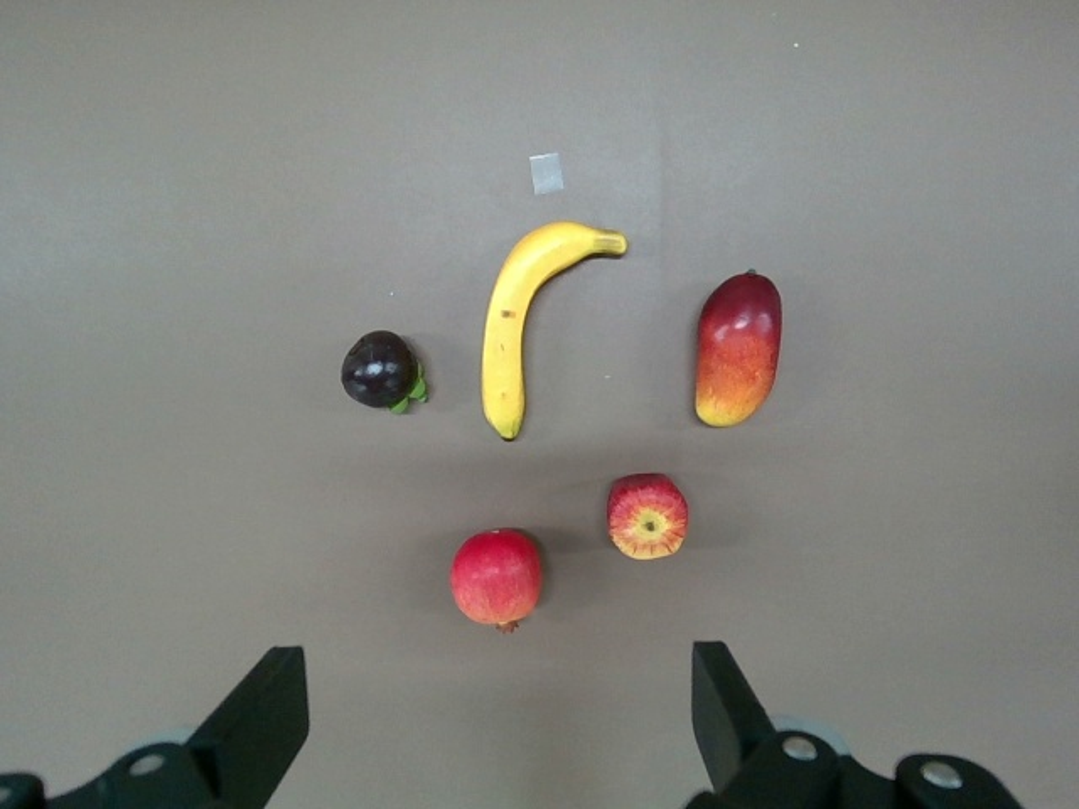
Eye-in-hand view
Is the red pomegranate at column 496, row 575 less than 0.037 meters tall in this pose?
No.

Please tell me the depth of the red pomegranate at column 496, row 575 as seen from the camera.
0.520 meters.

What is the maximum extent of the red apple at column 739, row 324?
0.115 meters.

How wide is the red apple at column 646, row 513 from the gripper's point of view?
0.062 meters.

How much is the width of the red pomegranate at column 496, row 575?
0.074 meters.

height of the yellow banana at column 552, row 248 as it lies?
0.038 meters.

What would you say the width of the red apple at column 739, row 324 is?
0.058 meters.

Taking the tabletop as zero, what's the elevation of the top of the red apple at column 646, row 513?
0.062 meters.

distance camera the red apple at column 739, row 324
0.483 meters.

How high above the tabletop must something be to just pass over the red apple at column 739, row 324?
0.057 meters.

